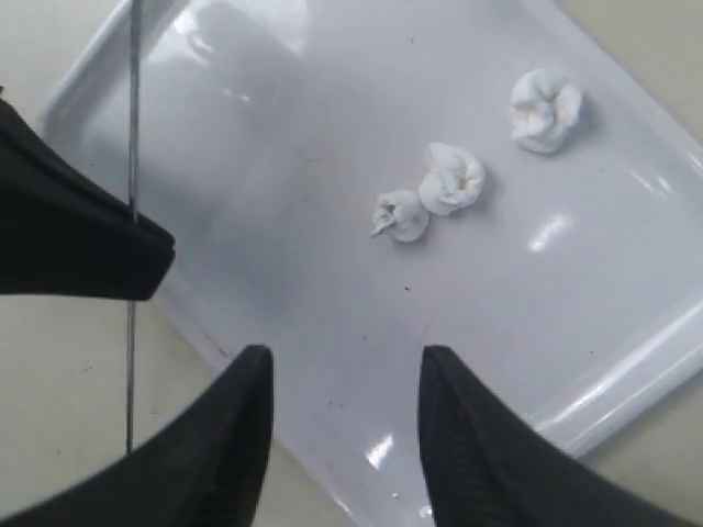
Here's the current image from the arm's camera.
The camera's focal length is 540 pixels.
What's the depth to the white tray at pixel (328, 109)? 21.8 centimeters
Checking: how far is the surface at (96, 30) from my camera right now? 23.9 centimeters
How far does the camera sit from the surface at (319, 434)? 23.7 centimeters
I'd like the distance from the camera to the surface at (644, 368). 19.8 centimeters
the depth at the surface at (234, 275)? 23.7 centimeters
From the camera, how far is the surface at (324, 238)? 22.5 centimeters
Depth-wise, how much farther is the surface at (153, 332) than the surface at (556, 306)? 4.7 centimeters
